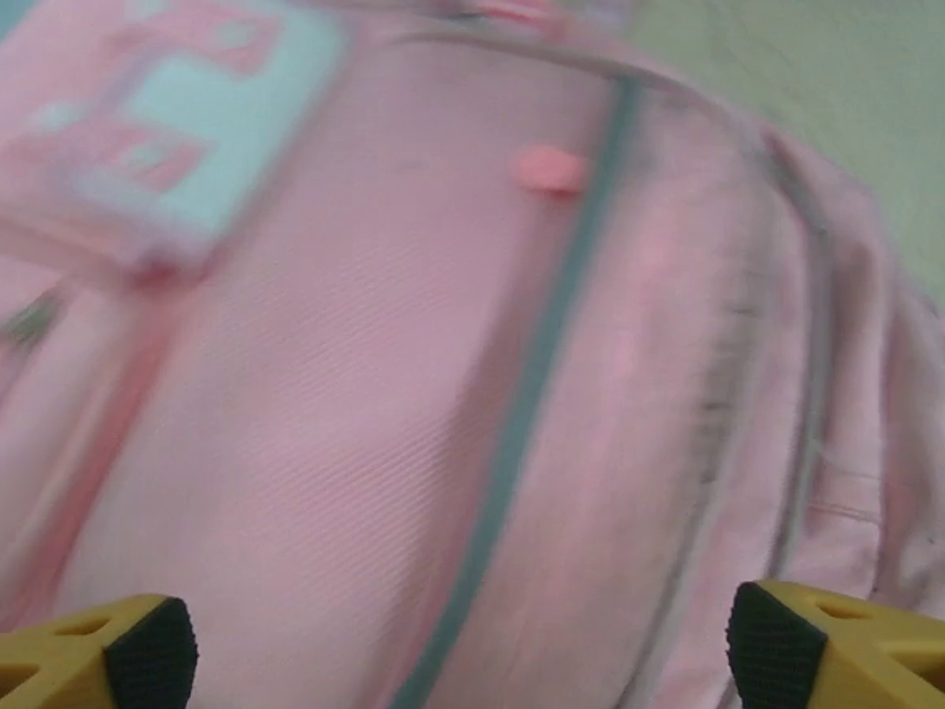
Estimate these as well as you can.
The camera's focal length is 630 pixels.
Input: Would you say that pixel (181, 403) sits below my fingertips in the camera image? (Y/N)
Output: N
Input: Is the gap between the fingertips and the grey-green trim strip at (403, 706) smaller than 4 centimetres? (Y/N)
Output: N
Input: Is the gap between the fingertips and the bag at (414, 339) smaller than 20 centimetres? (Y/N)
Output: Y
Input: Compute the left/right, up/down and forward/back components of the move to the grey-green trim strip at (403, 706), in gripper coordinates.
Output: left: 1.1 centimetres; down: 5.7 centimetres; forward: 2.6 centimetres
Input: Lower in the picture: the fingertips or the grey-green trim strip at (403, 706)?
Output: the grey-green trim strip at (403, 706)
